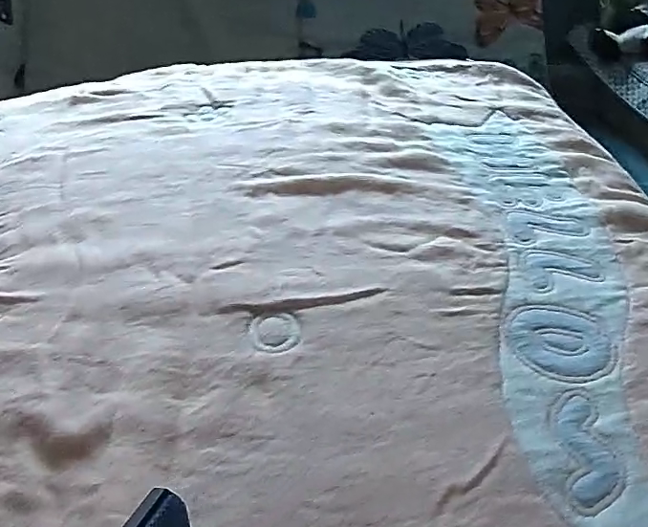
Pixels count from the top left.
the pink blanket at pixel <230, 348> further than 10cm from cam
Yes
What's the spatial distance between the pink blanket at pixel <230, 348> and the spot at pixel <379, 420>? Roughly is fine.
~8cm
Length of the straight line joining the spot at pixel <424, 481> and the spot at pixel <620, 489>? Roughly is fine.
~8cm
